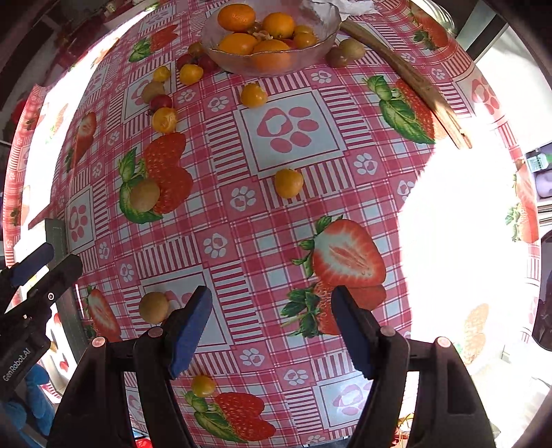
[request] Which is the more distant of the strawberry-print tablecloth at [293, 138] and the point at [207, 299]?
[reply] strawberry-print tablecloth at [293, 138]
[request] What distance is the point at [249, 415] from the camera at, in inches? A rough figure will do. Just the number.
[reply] 6
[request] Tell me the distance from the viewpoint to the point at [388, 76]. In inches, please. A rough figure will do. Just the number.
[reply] 6
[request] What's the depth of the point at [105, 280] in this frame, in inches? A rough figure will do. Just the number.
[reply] 7
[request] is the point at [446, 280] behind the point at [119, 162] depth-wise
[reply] No
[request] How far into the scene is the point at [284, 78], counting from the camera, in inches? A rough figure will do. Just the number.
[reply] 6
